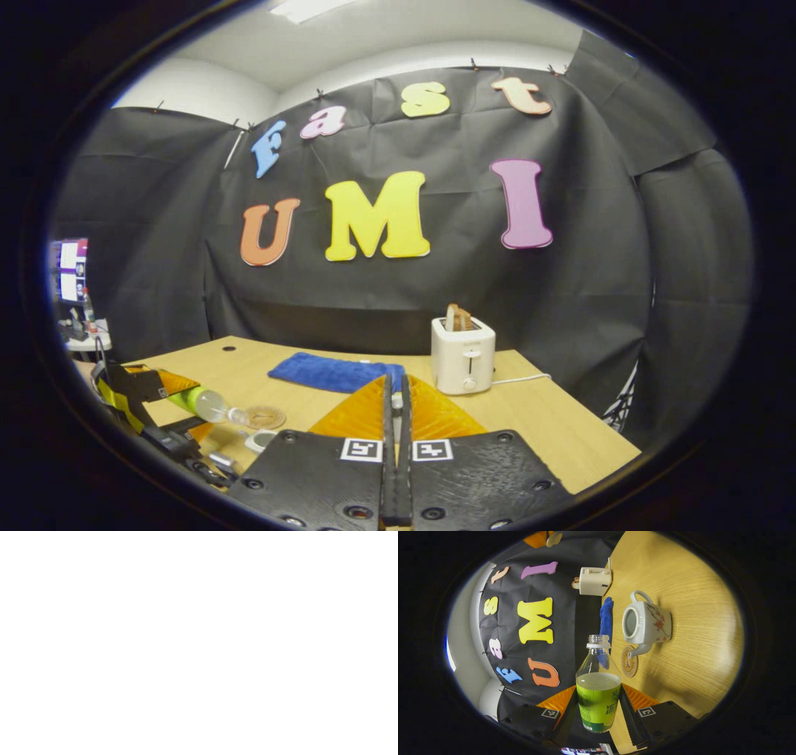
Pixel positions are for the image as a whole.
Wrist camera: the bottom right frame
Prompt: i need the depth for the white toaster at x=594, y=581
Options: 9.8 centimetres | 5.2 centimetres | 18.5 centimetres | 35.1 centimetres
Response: 35.1 centimetres

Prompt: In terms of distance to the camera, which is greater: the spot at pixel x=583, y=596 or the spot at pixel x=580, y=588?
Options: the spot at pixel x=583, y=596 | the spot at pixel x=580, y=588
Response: the spot at pixel x=583, y=596

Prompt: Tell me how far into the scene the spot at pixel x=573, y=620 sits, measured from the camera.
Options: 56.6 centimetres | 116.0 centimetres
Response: 56.6 centimetres

